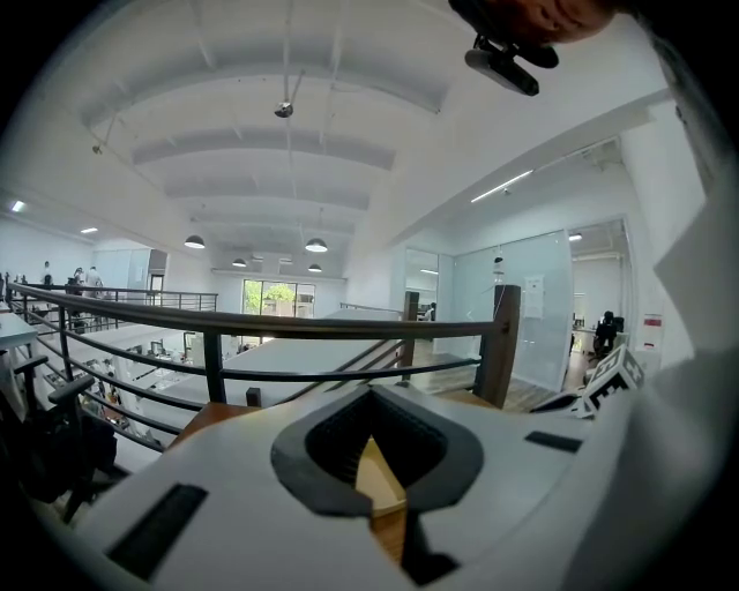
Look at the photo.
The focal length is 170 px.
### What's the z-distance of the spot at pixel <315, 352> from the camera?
That's 2.22 metres.

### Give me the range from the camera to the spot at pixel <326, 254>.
5.90 metres from the camera.

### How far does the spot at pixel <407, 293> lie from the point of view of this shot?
The camera is 2.52 metres from the spot at pixel <407, 293>.

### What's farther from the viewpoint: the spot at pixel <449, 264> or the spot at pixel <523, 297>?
It would be the spot at pixel <449, 264>.

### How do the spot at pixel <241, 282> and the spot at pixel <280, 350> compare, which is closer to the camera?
It looks like the spot at pixel <280, 350> is nearer.

